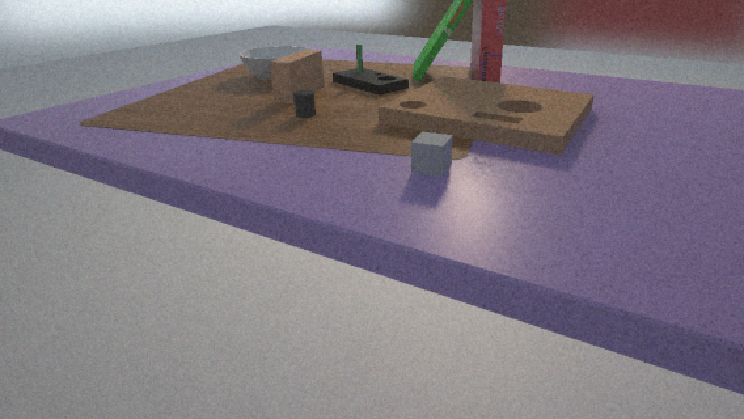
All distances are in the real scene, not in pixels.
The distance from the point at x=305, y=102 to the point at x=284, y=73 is 68 millimetres.
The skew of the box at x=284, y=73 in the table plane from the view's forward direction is 22 deg.
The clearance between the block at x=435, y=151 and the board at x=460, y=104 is 66 millimetres.
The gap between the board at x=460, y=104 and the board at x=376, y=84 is 45 millimetres.
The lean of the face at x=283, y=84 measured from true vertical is 0 deg.
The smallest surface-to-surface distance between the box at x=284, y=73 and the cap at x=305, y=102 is 38 millimetres.
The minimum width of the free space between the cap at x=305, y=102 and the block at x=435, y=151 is 177 millimetres.
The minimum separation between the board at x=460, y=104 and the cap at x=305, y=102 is 80 millimetres.
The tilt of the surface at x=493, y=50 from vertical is 0 deg.
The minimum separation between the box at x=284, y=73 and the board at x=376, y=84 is 27 millimetres.
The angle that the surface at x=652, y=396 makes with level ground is 0 deg.
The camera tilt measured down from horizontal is 29 deg.
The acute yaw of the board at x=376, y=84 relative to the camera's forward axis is 39 deg.
